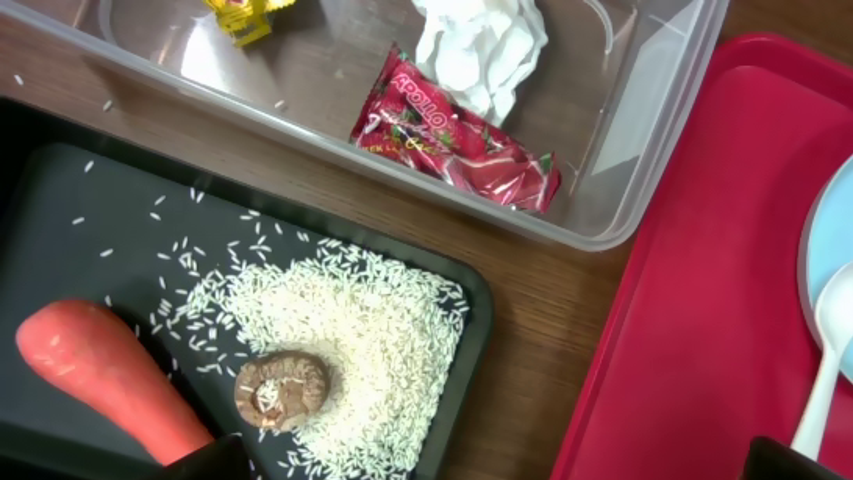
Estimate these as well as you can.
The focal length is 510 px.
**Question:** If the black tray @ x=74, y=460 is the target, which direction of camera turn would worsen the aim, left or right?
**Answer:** right

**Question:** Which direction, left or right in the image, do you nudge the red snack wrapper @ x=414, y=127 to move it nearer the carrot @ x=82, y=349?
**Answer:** left

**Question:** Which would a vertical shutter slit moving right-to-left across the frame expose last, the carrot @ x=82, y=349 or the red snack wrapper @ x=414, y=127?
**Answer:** the carrot

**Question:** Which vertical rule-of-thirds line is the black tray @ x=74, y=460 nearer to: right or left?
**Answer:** left

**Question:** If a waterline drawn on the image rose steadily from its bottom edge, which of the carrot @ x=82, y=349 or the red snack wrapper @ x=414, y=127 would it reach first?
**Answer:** the carrot

